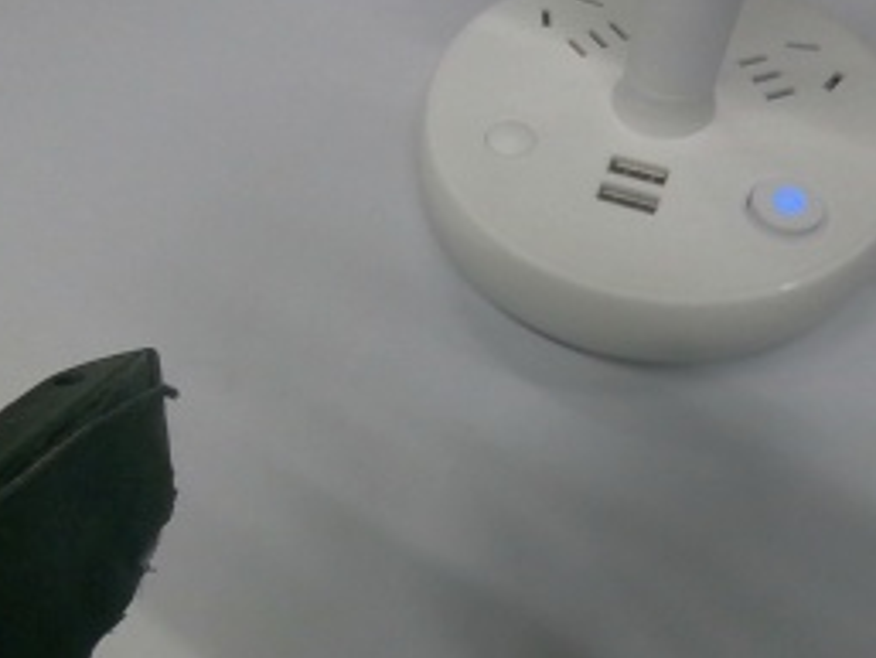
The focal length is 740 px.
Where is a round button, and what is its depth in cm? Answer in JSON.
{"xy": [785, 209], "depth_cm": 15.8}
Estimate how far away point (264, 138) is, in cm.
21.9
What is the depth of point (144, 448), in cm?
8.2
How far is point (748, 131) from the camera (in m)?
0.171
